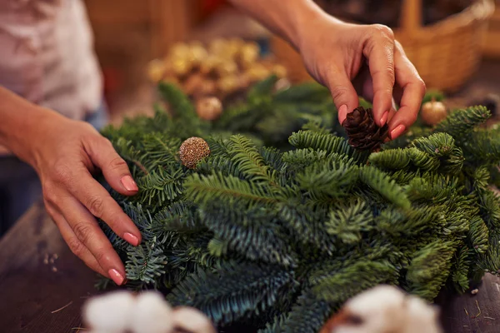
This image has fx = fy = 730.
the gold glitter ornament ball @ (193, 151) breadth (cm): 3.0
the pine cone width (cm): 4.1
